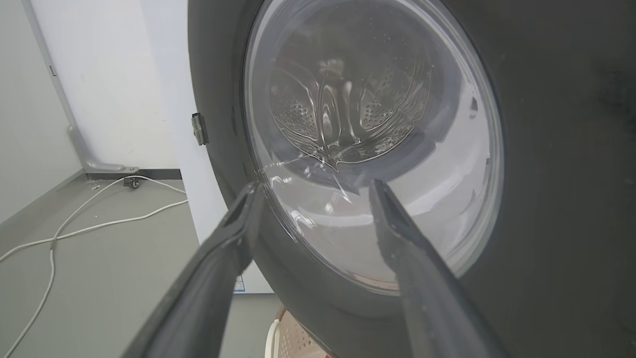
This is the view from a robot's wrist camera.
Input: Please give distance of the spot at (67, 266) from the spot at (99, 264). Use millimeters. Use a full sentence.
Output: From the spot at (67, 266) to the spot at (99, 264) it is 88 millimetres.
Input: From where the camera is, is the spot at (99, 264) the more distant one compared to the spot at (160, 207)? Answer yes or no.
Output: no
Input: Is it the case that the spot at (130, 298) is closer to the camera than the spot at (40, 9)? Answer yes or no.
Output: yes
Input: I'd like to know which is nearer the camera: the spot at (118, 15) or the spot at (95, 347). Use a full sentence.
Output: Out of the spot at (118, 15) and the spot at (95, 347), closest to the camera is the spot at (95, 347).
Input: The spot at (67, 266) — depth? Use millimeters. Use a full sentence.
Output: The spot at (67, 266) lies at roughly 752 millimetres from the camera.
